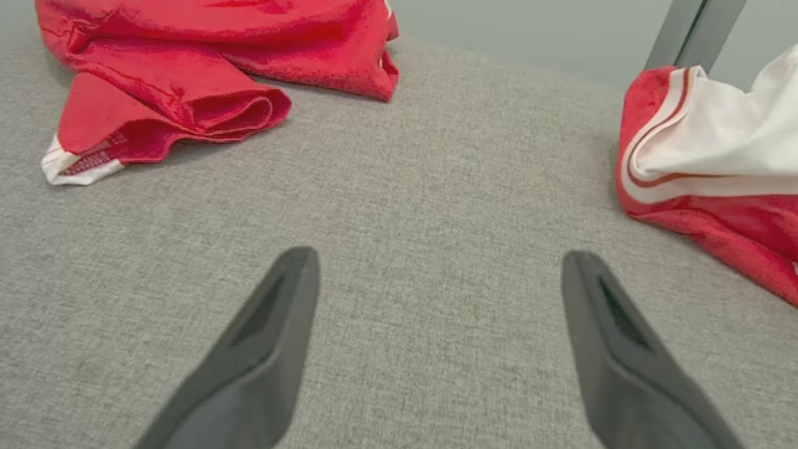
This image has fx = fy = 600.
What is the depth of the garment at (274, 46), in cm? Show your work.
Real span: about 16.4 cm
Edge pixels: (73, 80), (394, 26)
Span in pixels = sqrt((394 - 73)^2 + (80 - 26)^2) = 326 px
Depth = focal length * real span / span in pixels = 600 * 16.4 / 326 = 30.2 cm
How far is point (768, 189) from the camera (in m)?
0.257
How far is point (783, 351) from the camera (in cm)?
23.4
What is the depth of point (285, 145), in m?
0.283
